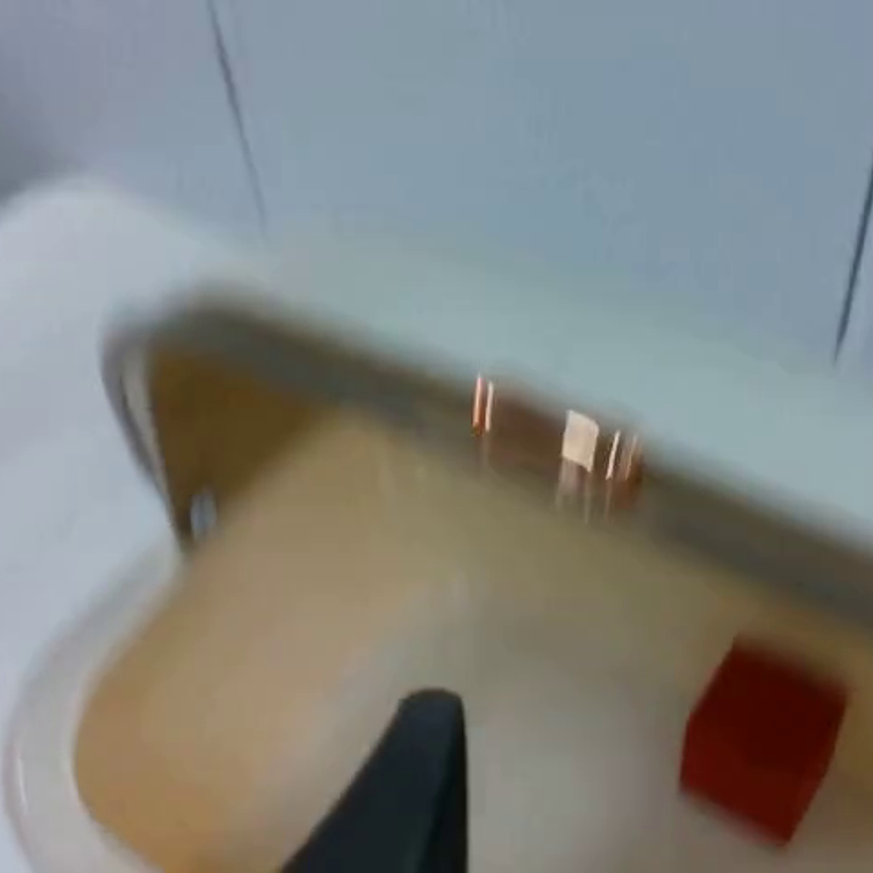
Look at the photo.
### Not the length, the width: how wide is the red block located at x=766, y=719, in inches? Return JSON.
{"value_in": 2.1}

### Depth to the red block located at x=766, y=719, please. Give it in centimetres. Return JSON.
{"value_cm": 42.9}

